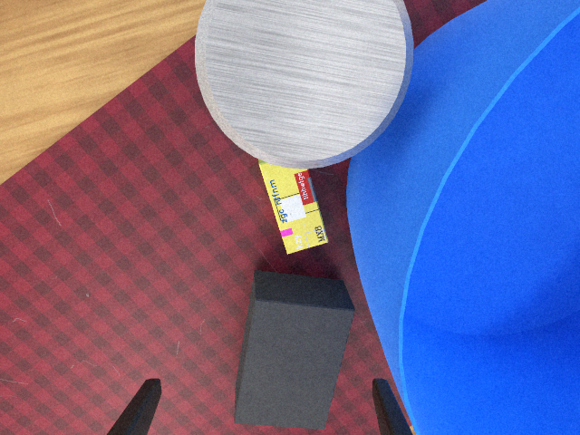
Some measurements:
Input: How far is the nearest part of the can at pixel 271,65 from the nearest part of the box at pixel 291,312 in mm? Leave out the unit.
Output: 95
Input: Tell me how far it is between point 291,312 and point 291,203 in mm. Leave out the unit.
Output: 64
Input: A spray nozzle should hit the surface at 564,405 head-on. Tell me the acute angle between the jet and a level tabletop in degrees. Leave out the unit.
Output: 5
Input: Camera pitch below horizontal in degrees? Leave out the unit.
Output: 69
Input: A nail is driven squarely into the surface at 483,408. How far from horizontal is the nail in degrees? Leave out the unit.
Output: 5
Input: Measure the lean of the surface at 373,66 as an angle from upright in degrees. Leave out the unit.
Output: 90
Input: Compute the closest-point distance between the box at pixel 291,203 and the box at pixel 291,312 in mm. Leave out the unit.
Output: 23
